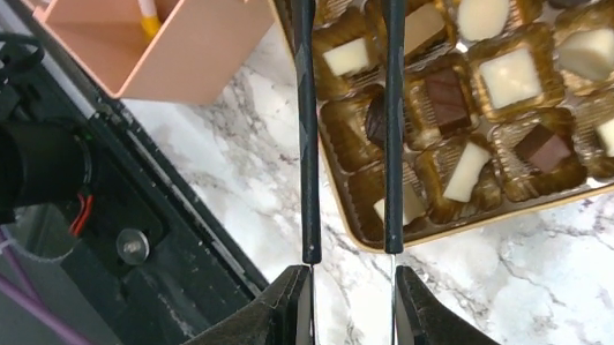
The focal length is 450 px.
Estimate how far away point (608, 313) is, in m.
0.288
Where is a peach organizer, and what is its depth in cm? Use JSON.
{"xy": [215, 15], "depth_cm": 25.5}
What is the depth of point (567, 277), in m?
0.291
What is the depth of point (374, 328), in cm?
33.0
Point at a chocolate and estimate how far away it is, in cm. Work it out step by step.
Pixel: (541, 148)
Edge pixels: (530, 163), (558, 135)
Apparent size = √((558 − 530)² + (163 − 135)²) = 40 px
Actual size ≈ 2.0 cm
Depth = focal length × actual size / apparent size = 450 × 2.0 / 40 = 22.5 cm
